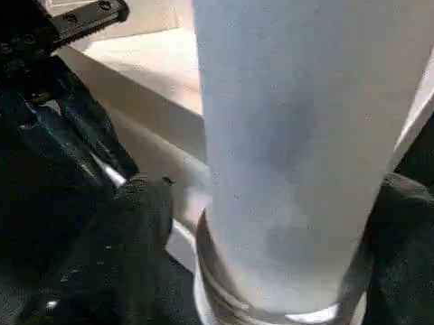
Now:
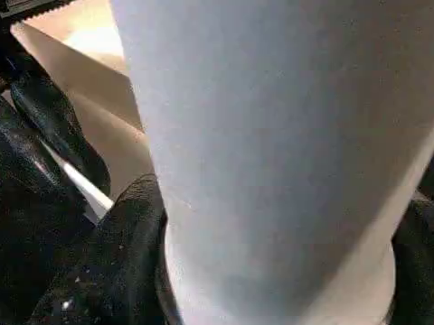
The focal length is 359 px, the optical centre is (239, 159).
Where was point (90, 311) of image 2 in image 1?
on the gripper
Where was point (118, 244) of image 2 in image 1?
on the gripper
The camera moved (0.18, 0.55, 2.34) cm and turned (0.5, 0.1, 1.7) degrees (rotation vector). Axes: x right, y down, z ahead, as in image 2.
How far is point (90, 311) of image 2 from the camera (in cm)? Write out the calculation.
In image 1: it moves with the camera, so can't triangulate
Depth ≈ 6.1 cm
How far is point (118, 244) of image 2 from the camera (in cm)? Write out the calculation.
In image 1: it moves with the camera, so can't triangulate
Depth ≈ 7.3 cm
